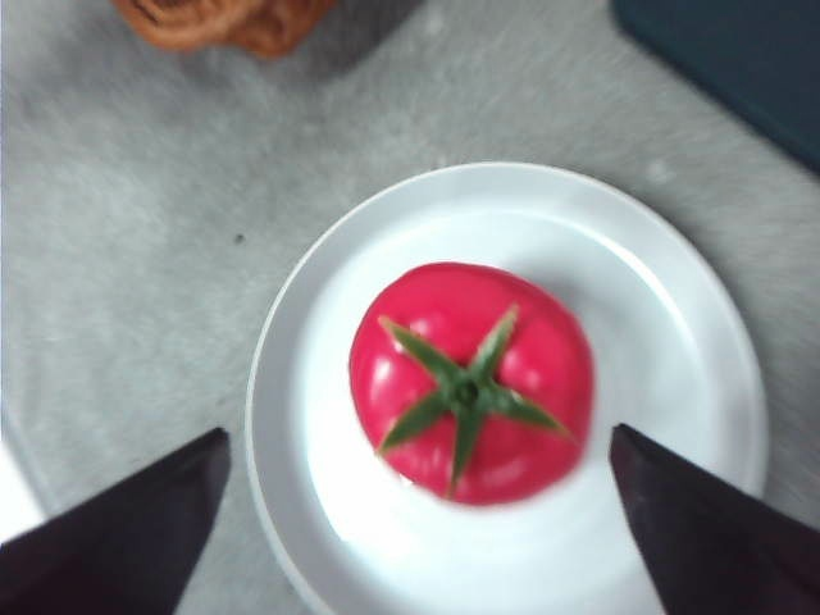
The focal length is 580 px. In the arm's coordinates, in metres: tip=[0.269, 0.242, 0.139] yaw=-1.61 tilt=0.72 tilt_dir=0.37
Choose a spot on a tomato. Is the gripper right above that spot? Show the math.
Tomato: at (472, 382)
Where the gripper would land: (471, 451)
Gap right in the image ~ 0.000 m
Gap up in the image ~ 0.020 m
Image right, in the arm's axes = (cos(yaw), sin(yaw)) = (cos(-1.61), sin(-1.61)) = (-0.039, -0.999)
Image up, in the arm's axes = (-sin(yaw), cos(yaw)) = (0.999, -0.039)
Move = gap right * image right + gap up * image up = 0.000 * (-0.039, -0.999) + 0.020 * (0.999, -0.039) = (0.020, -0.001) m
Goal = tip + move = (0.269, 0.242) + (0.020, -0.001) = (0.289, 0.241) m
Distance to move = sqrt(0.020**2 + (-0.001)**2) = 0.02002 m
Lined up (within 0.02 m)? 0.02002 >= 0.02, so no
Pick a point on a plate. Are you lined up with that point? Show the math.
Plate: at (666, 308)
Where the gripper would land: (471, 451)
Gap right in the image ~ 0.059 m
Gap up in the image ~ 0.053 m
Image right, in the arm's axes = (cos(yaw), sin(yaw)) = (cos(-1.61), sin(-1.61)) = (-0.039, -0.999)
Image up, in the arm's axes = (-sin(yaw), cos(yaw)) = (0.999, -0.039)
Move = gap right * image right + gap up * image up = 0.059 * (-0.039, -0.999) + 0.053 * (0.999, -0.039) = (0.051, -0.061) m
Goal = tip + move = (0.269, 0.242) + (0.051, -0.061) = (0.320, 0.181) m
Distance to move = sqrt(0.051**2 + (-0.061)**2) = 0.080 m
Lined up (within 0.02 m)? 0.080 >= 0.02, so no
